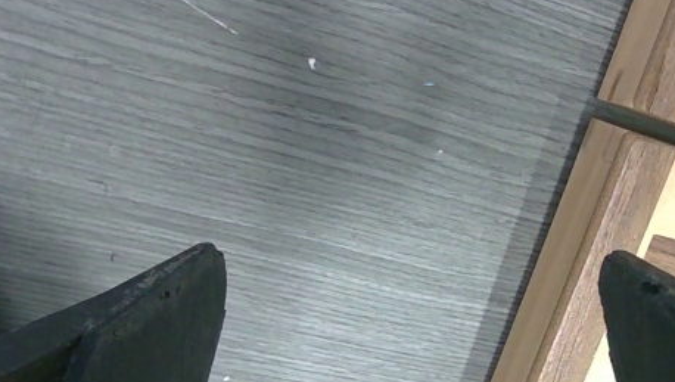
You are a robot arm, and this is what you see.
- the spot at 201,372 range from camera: 13.8 cm
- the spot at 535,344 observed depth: 20.3 cm
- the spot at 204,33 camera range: 18.8 cm
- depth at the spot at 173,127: 19.4 cm
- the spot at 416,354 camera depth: 22.3 cm
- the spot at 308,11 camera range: 18.9 cm
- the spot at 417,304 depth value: 21.8 cm
